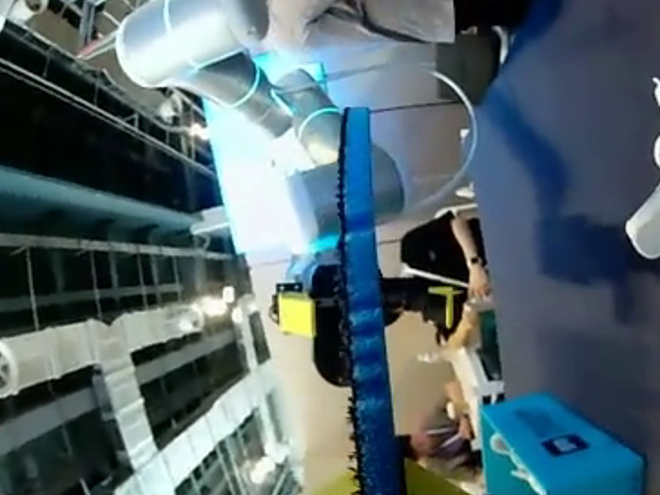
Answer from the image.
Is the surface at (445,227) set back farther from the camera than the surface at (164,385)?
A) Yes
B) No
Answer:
B
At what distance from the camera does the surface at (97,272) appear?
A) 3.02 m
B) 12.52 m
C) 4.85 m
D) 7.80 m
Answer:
C
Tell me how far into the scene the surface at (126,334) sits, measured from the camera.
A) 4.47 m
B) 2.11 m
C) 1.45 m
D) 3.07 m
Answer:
A
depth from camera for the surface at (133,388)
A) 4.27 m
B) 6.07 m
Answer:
A
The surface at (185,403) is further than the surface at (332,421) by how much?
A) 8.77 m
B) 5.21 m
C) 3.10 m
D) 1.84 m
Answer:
C
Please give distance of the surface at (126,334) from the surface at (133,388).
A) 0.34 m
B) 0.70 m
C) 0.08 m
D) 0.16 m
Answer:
B
